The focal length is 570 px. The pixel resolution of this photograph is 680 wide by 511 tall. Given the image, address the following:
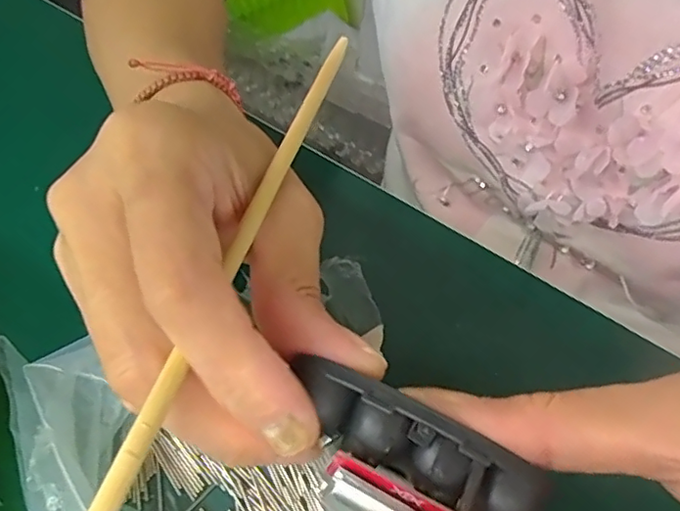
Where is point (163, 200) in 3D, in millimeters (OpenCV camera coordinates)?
(-37, -11, 117)

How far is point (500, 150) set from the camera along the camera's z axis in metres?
0.256

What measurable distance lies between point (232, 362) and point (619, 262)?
20.9cm

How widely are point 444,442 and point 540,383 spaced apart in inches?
5.73

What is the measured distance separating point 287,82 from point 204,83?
82.1 centimetres

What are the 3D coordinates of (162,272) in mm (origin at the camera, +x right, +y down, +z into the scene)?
(-35, 4, 109)

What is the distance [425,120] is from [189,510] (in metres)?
0.193

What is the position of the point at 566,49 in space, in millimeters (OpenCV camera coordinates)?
(80, -72, 219)

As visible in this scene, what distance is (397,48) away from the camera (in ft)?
0.838

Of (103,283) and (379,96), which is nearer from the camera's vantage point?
(103,283)

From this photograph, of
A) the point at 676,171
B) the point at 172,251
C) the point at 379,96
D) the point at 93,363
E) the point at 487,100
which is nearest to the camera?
the point at 172,251

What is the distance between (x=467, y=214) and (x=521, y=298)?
0.211 feet

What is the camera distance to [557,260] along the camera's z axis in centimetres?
30.9

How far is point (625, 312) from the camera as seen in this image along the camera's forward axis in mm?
323

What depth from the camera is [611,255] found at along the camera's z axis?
0.262 m

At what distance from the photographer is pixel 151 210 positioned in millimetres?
116

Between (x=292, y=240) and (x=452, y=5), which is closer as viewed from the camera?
(x=292, y=240)

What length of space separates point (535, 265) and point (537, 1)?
0.466ft

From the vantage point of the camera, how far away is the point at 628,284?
0.880ft

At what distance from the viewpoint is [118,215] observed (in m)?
0.129

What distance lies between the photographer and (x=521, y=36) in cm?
22.4

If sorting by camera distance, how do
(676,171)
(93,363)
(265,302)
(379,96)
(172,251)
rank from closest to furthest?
(172,251)
(265,302)
(93,363)
(676,171)
(379,96)

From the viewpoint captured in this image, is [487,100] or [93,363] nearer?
[93,363]
